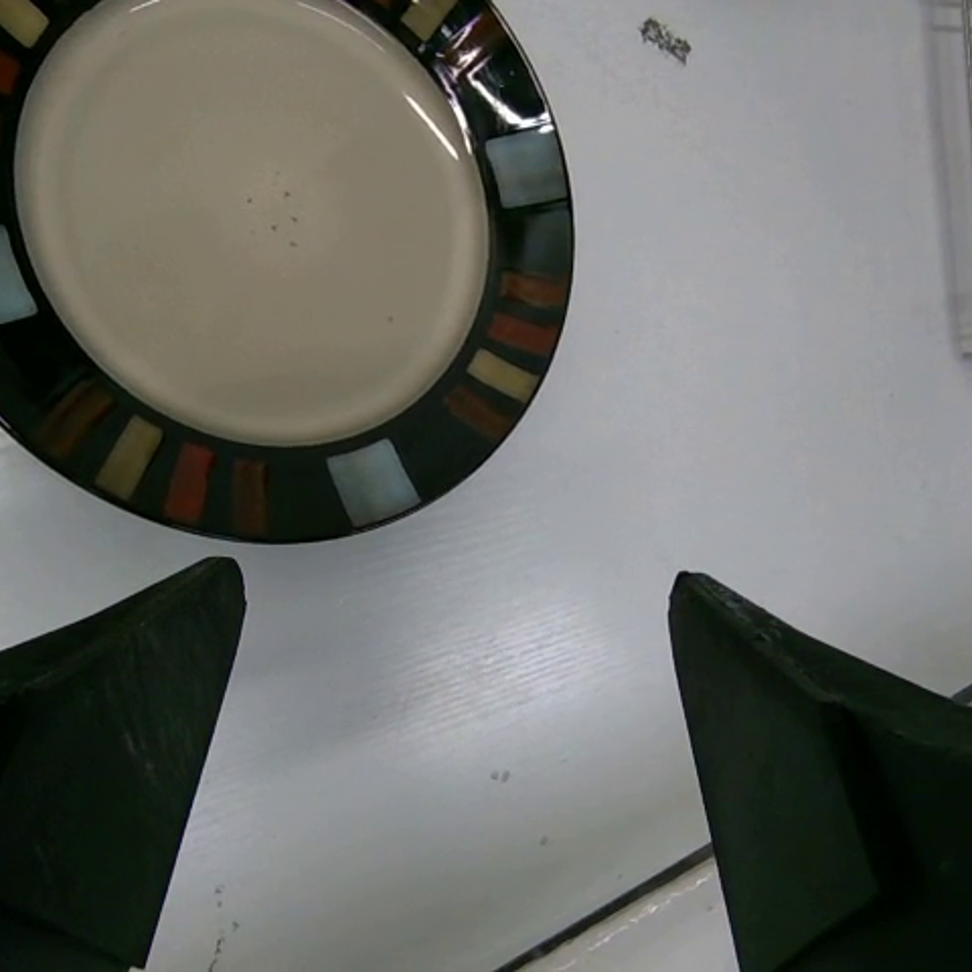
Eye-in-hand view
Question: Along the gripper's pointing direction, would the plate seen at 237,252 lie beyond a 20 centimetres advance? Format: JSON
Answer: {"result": false}

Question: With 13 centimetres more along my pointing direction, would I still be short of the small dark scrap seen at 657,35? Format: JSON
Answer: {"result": true}

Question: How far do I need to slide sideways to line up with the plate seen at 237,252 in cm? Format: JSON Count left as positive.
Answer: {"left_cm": 7.8}

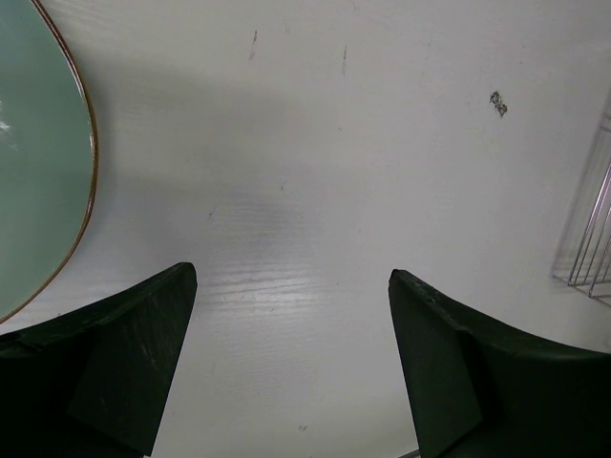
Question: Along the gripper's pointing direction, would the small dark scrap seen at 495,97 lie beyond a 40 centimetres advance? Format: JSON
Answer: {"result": false}

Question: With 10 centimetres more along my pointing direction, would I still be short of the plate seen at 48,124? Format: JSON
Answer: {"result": false}

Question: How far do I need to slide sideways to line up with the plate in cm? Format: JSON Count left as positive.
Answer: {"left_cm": 11.0}

